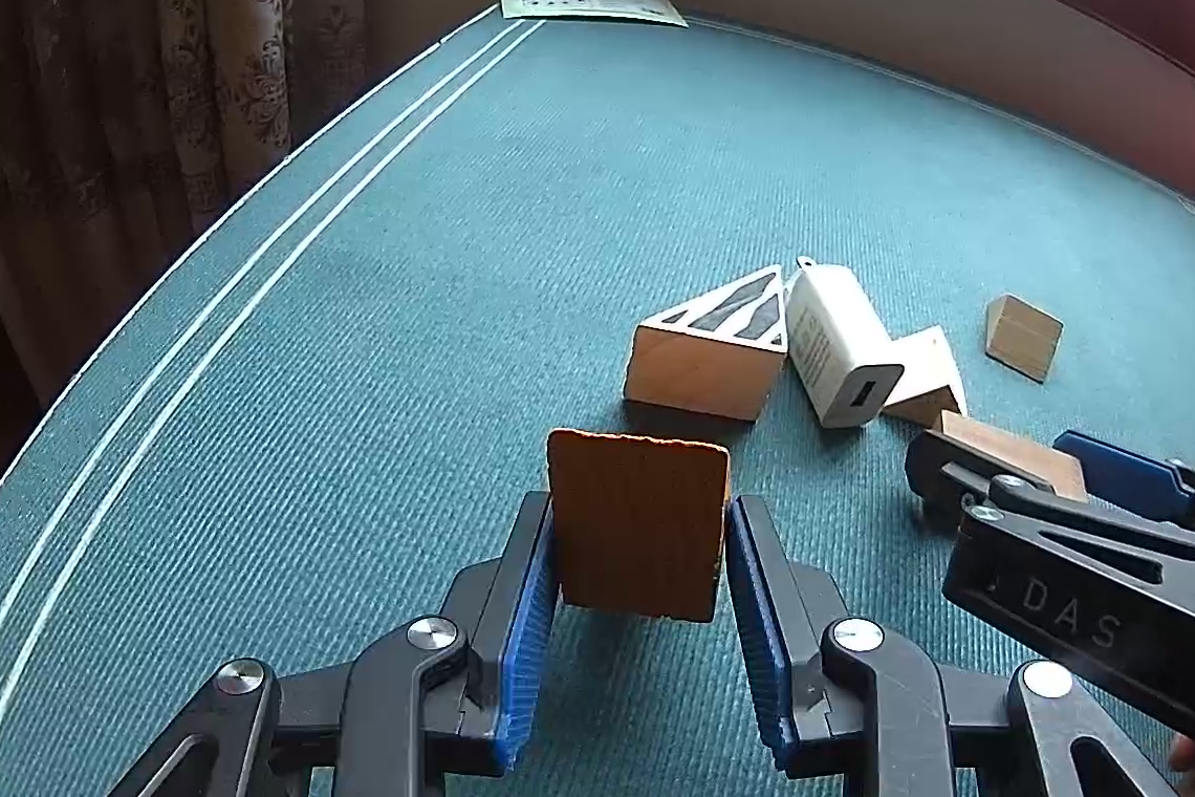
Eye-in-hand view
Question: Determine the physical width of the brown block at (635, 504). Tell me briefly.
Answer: From the image, the width of the brown block at (635, 504) is estimated at 3 cm.

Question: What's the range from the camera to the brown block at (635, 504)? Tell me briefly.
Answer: From the lens, the brown block at (635, 504) is about 10 cm away.

